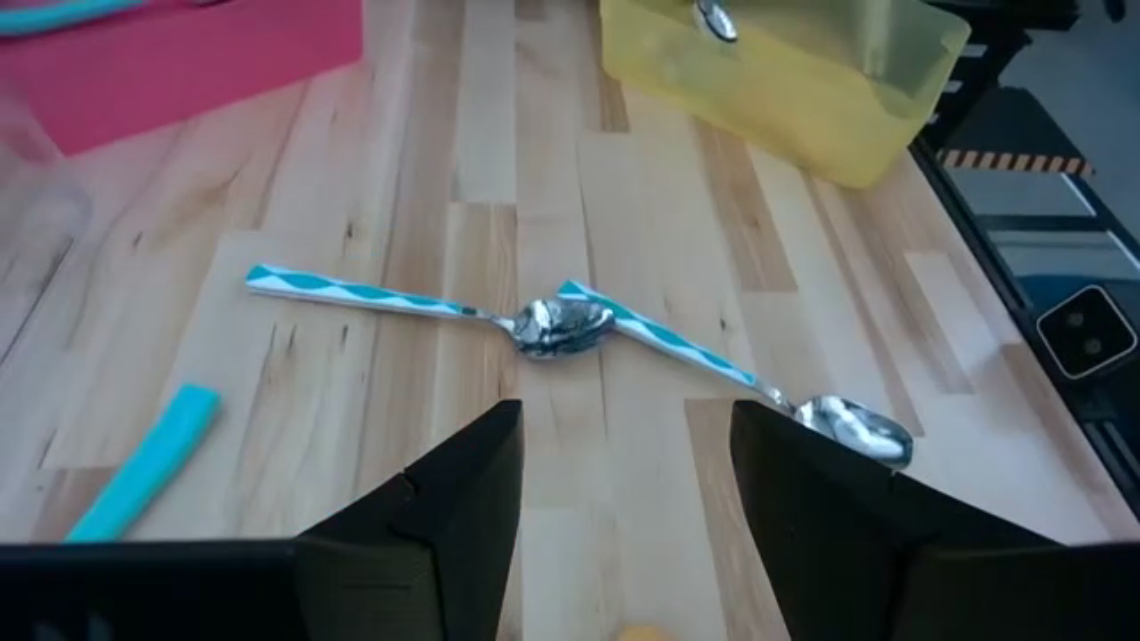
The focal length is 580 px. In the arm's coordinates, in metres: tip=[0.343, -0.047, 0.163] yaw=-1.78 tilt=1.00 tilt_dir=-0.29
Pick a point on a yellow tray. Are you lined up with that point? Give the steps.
Yellow tray: at (822, 88)
Going straight down, the gripper lands at: (555, 609)
Error right in the picture ≈ 0.169 m
Error up in the picture ≈ 0.312 m
Picture right, in the arm's axes = (cos(yaw), sin(yaw)) = (cos(-1.78), sin(-1.78)) = (-0.208, -0.978)
Picture up, in the arm's axes = (-sin(yaw), cos(yaw)) = (0.978, -0.208)
Move = error right × picture right + error up × picture up = 0.169 × (-0.208, -0.978) + 0.312 × (0.978, -0.208) = (0.270, -0.230) m
Goal = tip + move = (0.343, -0.047) + (0.270, -0.230) = (0.613, -0.277) m
Length of the move = √(0.270² + (-0.230)²) = 0.355 m
Lined up (within 0.02 m)? 0.355 ≥ 0.02, so no
